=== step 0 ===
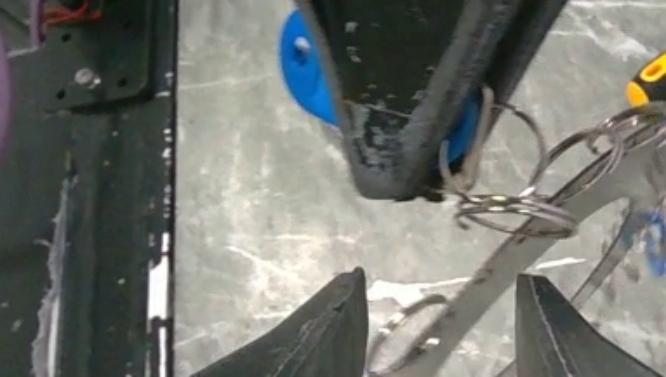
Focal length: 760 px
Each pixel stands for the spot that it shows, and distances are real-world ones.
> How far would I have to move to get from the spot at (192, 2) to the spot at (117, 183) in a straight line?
Around 123 millimetres, point to point.
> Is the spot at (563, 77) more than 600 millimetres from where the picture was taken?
no
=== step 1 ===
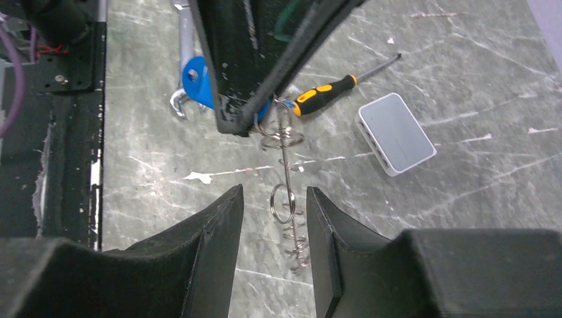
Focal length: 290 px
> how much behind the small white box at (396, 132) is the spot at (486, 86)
by 59 millimetres
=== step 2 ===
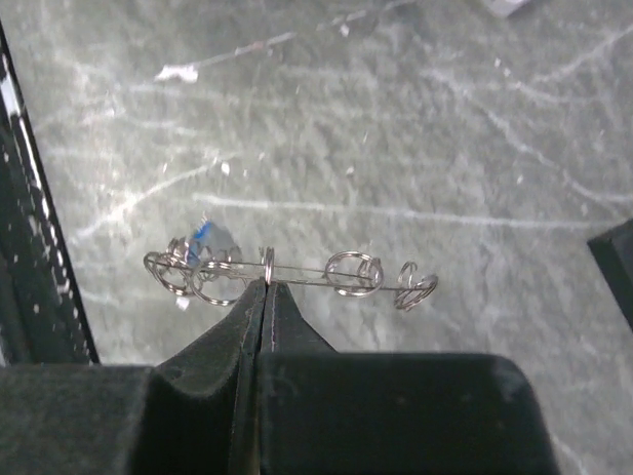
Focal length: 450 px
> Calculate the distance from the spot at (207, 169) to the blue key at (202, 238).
The distance is about 53 millimetres.
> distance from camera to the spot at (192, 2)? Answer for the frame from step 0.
Depth: 496 millimetres.
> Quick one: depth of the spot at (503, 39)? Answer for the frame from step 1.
476 millimetres, roughly.
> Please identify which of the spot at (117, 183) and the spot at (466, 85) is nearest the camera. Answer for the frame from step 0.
The spot at (466, 85) is the nearer one.
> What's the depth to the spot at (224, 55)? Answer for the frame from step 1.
The spot at (224, 55) sits about 125 millimetres away.
